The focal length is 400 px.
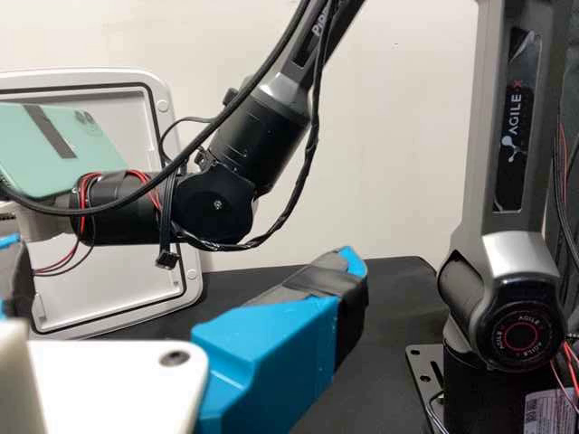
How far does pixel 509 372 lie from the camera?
294 millimetres

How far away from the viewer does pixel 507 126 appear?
25.9 centimetres

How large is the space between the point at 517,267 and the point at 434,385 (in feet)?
0.65

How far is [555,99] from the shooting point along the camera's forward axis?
0.843ft

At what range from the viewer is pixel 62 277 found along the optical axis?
56.8 cm

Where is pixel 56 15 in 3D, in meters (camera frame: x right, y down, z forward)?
(-0.348, -0.306, 0.619)

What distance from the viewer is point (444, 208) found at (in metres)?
0.75

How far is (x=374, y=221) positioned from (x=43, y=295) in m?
0.54

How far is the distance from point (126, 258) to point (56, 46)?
345 mm

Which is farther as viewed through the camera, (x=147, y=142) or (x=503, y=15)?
(x=147, y=142)

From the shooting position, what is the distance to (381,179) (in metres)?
0.72

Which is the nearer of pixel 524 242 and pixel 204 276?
pixel 524 242

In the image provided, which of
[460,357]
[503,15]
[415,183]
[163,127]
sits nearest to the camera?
[503,15]

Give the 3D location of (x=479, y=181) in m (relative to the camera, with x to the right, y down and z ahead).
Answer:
(0.131, -0.025, 0.278)

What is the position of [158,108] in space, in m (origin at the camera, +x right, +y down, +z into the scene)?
(-0.181, -0.154, 0.573)

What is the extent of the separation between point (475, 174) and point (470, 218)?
0.112 feet

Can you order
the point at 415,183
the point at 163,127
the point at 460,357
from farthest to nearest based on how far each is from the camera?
the point at 415,183 → the point at 163,127 → the point at 460,357

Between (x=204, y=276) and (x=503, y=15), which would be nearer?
(x=503, y=15)

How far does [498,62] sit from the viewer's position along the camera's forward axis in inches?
9.82

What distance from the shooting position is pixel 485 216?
0.913 feet

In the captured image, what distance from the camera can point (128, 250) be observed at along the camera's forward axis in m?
0.60

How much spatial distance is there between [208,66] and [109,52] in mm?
151

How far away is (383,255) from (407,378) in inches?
13.68
